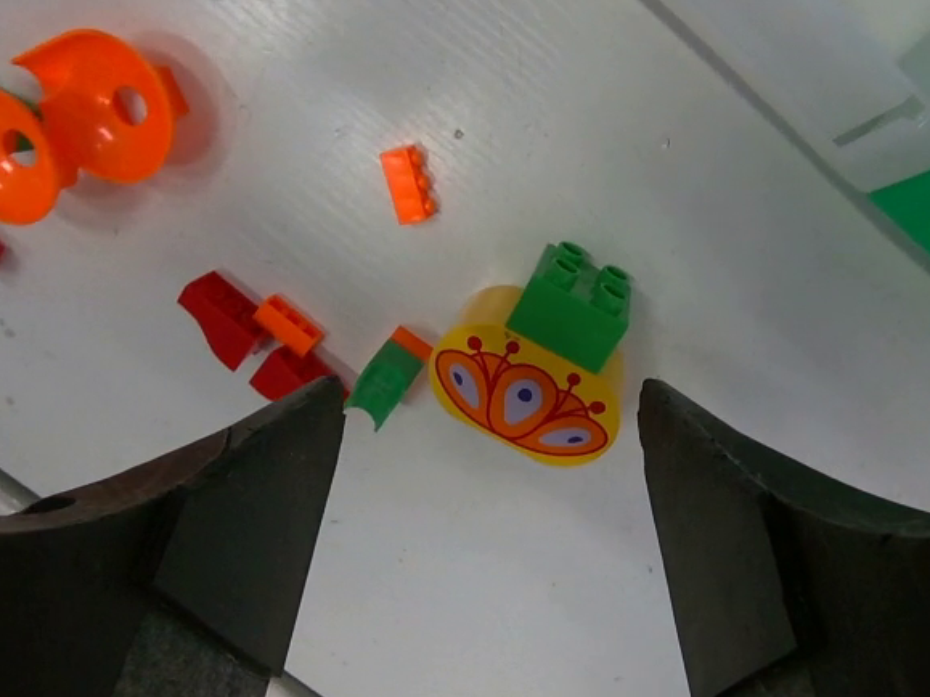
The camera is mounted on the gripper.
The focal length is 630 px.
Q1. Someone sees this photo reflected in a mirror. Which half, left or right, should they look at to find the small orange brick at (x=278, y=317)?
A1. right

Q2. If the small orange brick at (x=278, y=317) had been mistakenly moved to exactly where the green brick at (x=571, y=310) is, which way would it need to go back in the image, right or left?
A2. left

